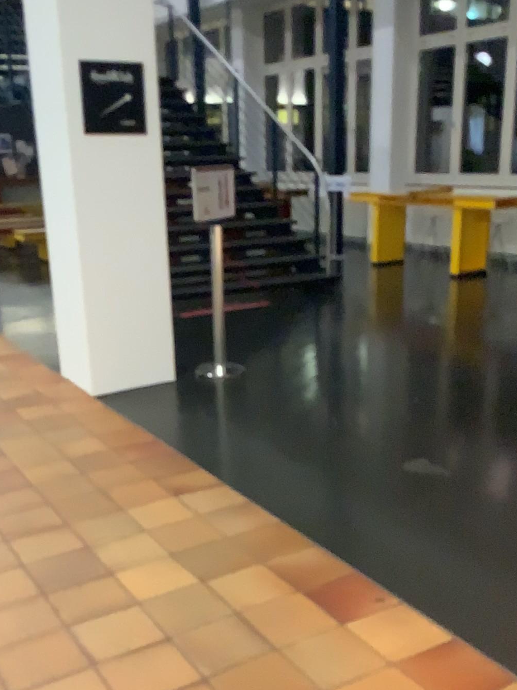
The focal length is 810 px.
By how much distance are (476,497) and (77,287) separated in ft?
9.02

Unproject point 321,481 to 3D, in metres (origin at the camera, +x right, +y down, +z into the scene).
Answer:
(0.29, 0.63, 3.70)

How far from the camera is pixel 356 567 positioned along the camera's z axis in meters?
2.93

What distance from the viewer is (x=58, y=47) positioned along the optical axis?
4828mm

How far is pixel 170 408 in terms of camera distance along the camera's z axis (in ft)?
16.1

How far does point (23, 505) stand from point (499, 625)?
2.07m

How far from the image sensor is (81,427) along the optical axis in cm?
451

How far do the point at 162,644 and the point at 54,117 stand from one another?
11.5 ft

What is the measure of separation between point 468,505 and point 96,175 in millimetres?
2968

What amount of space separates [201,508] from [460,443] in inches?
58.1

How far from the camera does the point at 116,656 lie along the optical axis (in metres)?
2.42

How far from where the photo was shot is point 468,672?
2302mm

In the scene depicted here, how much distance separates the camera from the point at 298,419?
4.57 metres

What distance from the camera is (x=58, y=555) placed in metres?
3.06

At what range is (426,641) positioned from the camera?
246 centimetres

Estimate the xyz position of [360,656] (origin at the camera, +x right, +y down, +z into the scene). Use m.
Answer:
(0.31, 0.94, 2.39)

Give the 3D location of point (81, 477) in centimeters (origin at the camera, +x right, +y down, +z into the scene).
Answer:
(-84, 63, 381)
